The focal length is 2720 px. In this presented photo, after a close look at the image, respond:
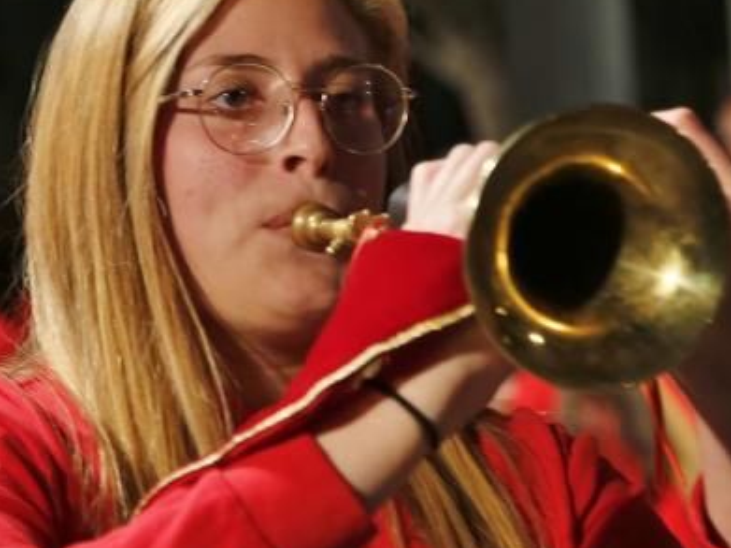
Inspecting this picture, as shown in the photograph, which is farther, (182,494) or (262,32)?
(262,32)

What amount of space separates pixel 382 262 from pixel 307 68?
47 centimetres

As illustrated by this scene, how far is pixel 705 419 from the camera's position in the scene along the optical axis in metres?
2.14

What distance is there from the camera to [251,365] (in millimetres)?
2481

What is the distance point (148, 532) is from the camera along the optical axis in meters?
2.01

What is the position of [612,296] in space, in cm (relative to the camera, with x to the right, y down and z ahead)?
(17, 2, 194)

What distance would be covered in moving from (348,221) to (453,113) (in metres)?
8.64

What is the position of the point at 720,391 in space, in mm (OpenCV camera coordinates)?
(272, 90, 2113)

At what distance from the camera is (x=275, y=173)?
2.37 m

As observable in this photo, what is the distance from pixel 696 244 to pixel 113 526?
2.09ft

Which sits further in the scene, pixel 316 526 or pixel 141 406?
pixel 141 406

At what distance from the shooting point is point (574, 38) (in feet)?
43.5

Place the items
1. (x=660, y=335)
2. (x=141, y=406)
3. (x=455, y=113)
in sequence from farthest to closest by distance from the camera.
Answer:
(x=455, y=113) > (x=141, y=406) > (x=660, y=335)

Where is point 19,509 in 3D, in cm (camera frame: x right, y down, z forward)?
(-28, 19, 223)

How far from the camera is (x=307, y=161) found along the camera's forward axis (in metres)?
2.36

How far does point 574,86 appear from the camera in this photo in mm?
13349

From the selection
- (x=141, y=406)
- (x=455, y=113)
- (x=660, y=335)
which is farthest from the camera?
(x=455, y=113)

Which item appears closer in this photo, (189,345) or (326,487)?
(326,487)

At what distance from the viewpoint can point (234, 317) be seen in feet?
7.96

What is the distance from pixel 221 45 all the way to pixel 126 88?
0.32 feet

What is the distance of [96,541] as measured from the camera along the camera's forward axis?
2.07m

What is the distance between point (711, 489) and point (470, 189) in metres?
0.37

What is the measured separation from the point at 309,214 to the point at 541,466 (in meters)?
0.40
